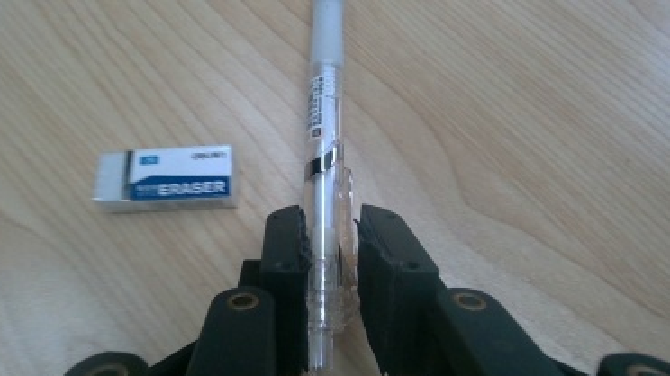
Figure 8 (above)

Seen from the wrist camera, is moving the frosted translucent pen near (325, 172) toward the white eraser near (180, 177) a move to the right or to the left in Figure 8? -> left
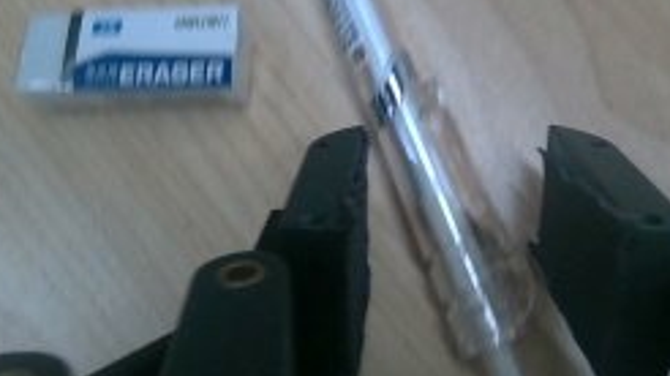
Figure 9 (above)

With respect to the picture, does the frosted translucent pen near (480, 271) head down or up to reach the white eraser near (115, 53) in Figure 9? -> up
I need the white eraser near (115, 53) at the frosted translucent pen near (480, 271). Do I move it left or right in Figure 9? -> right
